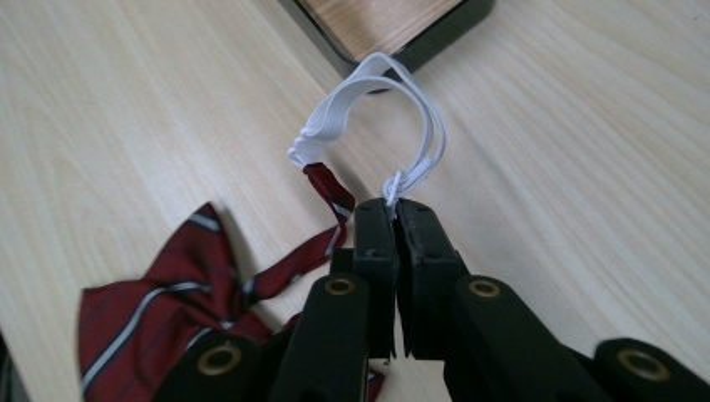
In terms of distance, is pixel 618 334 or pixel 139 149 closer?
pixel 618 334

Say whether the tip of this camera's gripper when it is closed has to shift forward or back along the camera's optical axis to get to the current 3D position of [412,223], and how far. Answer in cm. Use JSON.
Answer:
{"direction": "back", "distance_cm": 1.7}

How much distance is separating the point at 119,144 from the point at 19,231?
0.074 metres

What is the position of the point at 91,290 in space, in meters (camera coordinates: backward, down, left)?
(-0.192, 0.047, 0.139)

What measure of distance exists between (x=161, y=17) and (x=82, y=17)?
5.3 centimetres

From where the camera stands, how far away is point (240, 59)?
207mm

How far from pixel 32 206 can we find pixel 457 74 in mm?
249

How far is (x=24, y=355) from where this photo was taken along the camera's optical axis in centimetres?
19.0

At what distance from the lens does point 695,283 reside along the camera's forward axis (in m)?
0.163

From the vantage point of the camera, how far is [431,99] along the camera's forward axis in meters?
0.192

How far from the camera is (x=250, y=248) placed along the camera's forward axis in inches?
7.40

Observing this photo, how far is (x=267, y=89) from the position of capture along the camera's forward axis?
0.664 ft

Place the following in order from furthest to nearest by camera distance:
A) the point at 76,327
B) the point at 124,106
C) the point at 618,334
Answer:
the point at 124,106 > the point at 76,327 > the point at 618,334

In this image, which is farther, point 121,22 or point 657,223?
point 121,22

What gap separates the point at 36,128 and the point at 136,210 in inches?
3.39

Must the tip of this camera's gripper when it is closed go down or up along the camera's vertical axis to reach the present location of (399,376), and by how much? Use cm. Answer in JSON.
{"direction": "down", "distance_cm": 7.3}

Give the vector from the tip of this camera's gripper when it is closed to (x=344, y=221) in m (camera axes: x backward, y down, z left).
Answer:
(-0.068, 0.002, 0.014)

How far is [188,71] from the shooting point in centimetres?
20.9

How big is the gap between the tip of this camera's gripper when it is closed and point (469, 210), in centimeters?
8.3

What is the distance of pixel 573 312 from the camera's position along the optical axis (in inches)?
6.56

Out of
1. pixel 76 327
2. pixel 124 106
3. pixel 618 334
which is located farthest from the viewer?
pixel 124 106

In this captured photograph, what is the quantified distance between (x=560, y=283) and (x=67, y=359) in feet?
0.821

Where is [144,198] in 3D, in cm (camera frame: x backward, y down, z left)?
(-19.9, -0.2, 11.5)

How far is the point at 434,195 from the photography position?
18.3 centimetres

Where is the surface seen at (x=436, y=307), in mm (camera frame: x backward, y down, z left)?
(-77, 22, -18)

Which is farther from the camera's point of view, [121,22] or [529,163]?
[121,22]

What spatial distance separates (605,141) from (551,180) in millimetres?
33
